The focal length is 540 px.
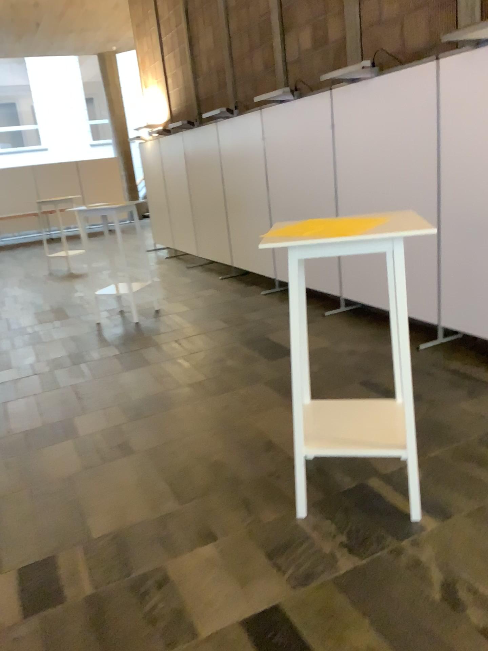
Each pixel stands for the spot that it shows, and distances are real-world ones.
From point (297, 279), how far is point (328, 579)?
1.22m

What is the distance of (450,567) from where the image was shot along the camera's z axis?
1.94 m

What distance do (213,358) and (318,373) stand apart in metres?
0.91

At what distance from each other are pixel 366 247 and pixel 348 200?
111 inches

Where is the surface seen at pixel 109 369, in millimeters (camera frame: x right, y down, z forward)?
(-1072, 357, 4293)

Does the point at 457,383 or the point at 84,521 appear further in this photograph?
the point at 457,383

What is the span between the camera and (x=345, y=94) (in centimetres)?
438

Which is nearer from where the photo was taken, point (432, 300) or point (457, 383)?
point (457, 383)

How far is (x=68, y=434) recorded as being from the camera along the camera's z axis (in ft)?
10.7

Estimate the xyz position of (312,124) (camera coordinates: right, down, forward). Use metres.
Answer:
(0.61, -1.78, 4.88)

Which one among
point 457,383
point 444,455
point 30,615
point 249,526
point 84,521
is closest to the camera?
point 30,615

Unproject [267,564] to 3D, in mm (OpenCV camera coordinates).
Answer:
(83, 911, 2055)

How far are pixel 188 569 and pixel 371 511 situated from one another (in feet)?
2.60

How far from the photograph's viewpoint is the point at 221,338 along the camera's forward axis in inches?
186

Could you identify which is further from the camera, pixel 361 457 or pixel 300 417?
pixel 361 457

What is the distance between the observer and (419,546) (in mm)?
2059

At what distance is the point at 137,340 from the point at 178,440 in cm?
197

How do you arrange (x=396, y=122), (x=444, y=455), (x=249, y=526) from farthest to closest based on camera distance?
1. (x=396, y=122)
2. (x=444, y=455)
3. (x=249, y=526)

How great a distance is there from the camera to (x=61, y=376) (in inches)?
167

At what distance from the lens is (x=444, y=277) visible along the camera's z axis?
153 inches

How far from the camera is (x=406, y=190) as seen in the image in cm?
396

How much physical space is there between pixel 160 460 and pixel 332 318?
2.54m

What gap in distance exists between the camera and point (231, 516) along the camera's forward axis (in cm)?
236
